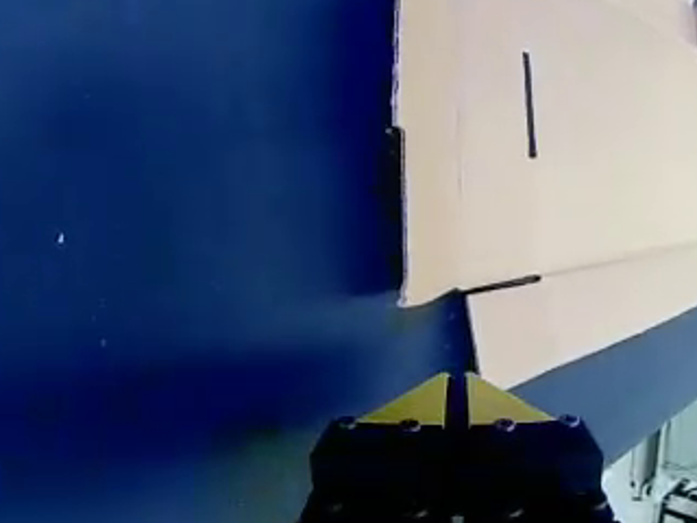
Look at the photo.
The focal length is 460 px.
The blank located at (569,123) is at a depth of 17.2 centimetres.
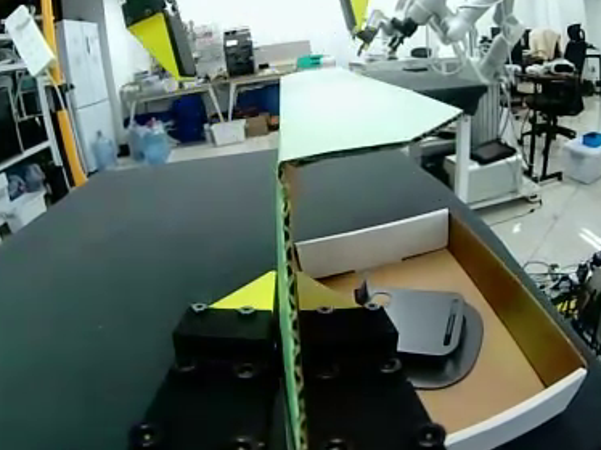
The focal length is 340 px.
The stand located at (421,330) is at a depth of 18.6 centimetres.
